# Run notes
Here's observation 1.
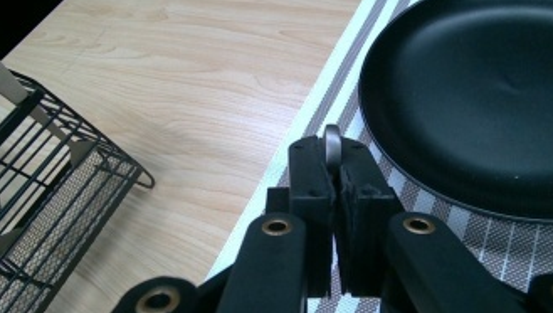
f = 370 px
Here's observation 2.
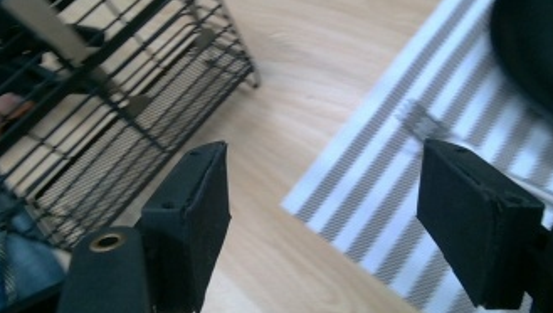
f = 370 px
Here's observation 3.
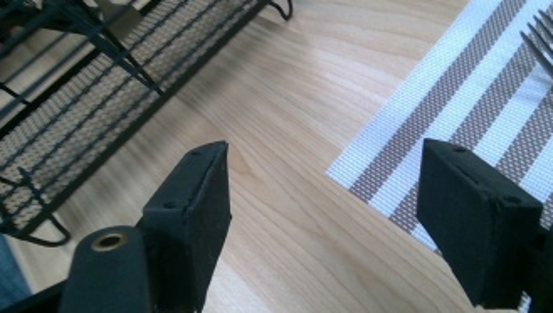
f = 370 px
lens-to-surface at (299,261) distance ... 16 cm
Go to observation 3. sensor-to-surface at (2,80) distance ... 31 cm
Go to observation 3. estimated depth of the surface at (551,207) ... 14 cm
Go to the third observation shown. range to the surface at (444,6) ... 20 cm
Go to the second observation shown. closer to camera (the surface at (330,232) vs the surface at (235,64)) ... the surface at (330,232)
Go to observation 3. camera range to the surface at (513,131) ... 16 cm
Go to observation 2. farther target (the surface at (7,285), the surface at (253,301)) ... the surface at (7,285)
